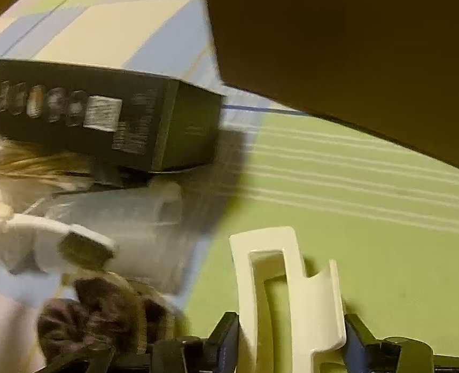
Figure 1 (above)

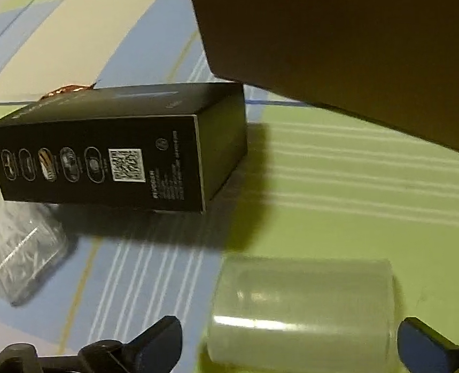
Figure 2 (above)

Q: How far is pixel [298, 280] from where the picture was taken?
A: From where the picture was taken, pixel [298, 280] is about 13.5 cm away.
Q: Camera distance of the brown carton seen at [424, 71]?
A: The range from the camera to the brown carton seen at [424, 71] is 18.0 cm.
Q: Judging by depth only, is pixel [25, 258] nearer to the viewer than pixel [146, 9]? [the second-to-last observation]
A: Yes
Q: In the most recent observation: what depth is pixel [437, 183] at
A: Pixel [437, 183] sits 20.2 cm from the camera.
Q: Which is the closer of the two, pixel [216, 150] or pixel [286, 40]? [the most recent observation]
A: Depth-wise, of pixel [216, 150] and pixel [286, 40], the nearer is pixel [216, 150].
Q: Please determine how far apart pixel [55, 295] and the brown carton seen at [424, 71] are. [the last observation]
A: Pixel [55, 295] and the brown carton seen at [424, 71] are 23.4 cm apart.
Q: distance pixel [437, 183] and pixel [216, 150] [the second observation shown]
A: The estimated distance from pixel [216, 150] to pixel [437, 183] is 12.4 cm.
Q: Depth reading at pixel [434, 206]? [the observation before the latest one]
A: Pixel [434, 206] has a depth from the camera of 20.3 cm.
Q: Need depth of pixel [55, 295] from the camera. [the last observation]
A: Pixel [55, 295] sits 20.9 cm from the camera.
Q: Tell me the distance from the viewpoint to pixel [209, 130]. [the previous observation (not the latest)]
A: Seen from the camera, pixel [209, 130] lies at a depth of 22.8 cm.
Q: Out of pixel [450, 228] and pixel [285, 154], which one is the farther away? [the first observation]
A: Comparing how far pixel [450, 228] and pixel [285, 154] are from the camera, the farther is pixel [285, 154].
